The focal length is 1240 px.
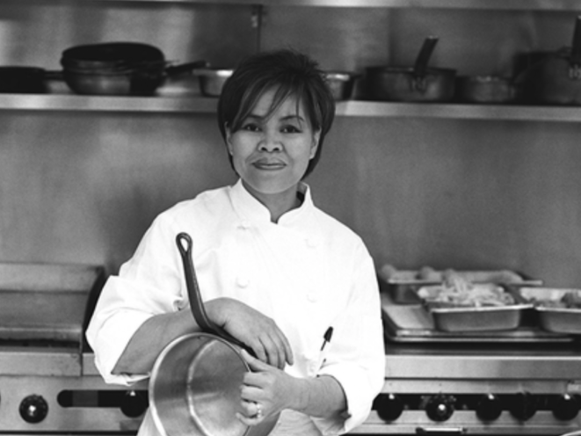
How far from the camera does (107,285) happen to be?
2.59 metres

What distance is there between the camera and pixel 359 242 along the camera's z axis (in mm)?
2875

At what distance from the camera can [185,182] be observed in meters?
4.28

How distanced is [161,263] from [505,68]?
6.73 ft

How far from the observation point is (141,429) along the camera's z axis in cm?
272

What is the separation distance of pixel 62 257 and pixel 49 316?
0.62m

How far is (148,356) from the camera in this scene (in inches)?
96.6

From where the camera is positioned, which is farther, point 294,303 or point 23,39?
point 23,39

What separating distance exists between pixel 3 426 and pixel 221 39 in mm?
1551

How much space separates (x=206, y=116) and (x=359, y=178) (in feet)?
1.88

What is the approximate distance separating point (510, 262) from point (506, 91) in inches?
26.4

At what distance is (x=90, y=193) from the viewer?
14.0 feet

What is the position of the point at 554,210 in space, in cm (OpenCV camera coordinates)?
(93, -3, 435)

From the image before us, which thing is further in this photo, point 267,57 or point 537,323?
point 537,323

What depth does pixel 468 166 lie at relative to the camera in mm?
4331

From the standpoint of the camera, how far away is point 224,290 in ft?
9.07

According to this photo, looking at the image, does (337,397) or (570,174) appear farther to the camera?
(570,174)

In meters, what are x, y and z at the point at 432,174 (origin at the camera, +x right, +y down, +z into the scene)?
(0.50, -0.15, 4.33)

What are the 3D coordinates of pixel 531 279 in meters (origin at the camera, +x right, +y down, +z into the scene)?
(0.84, 0.21, 4.28)

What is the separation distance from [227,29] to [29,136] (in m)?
0.77

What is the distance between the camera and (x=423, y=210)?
171 inches
